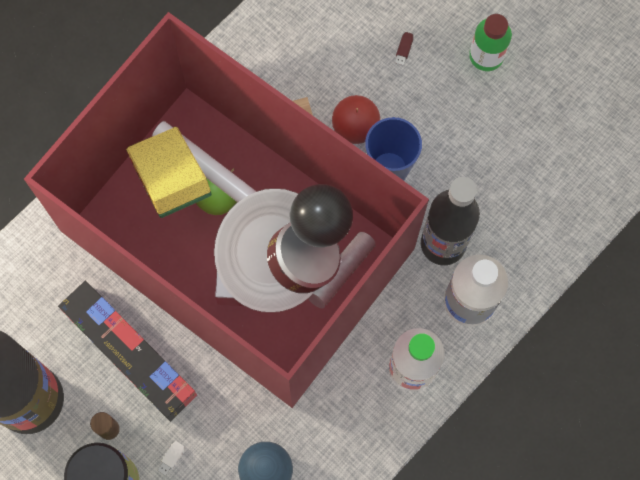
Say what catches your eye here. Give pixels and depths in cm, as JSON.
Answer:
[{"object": "sponge", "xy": [169, 172], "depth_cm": 153.4}, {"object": "cup", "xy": [394, 145], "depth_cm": 167.7}]

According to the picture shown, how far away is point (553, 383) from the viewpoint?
232.0 cm

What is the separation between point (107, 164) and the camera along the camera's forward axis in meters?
1.649

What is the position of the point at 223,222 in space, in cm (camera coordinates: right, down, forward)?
(-11.3, -2.1, 151.0)

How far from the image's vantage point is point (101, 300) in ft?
5.278

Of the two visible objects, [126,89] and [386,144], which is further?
[386,144]

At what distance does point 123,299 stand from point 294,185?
0.874ft

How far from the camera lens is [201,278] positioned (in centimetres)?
165.5

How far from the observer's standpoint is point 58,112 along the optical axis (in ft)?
8.049

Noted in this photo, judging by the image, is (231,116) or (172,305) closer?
(172,305)

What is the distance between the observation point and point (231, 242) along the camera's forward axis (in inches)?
60.00

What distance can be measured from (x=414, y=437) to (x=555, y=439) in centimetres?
75.9

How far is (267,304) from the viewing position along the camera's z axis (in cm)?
154.3

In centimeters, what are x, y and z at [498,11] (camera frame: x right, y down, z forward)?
(24.4, -31.2, 175.9)

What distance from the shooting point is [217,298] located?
1.610 meters

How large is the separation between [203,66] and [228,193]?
0.160m

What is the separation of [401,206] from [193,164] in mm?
253

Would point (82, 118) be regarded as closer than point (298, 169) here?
Yes
